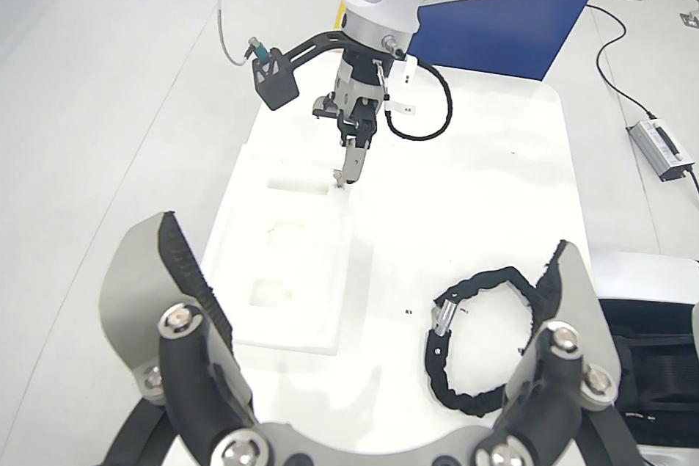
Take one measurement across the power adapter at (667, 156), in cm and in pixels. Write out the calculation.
Real span ~ 28.7 cm
Edge pixels: (642, 120), (682, 177)
Apparent span = sqrt((682 - 642)**2 + (177 - 120)**2) = 70 px
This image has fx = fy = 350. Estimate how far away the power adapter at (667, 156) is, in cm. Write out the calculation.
Depth = focal length * real span / apparent span = 350 * 28.7 / 70 = 143.5 cm
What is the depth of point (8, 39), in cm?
157.9
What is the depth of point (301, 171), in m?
0.562
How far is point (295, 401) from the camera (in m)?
0.439
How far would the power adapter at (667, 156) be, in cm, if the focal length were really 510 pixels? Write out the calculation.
Depth = focal length * real span / apparent span = 510 * 28.7 / 70 = 209.1 cm
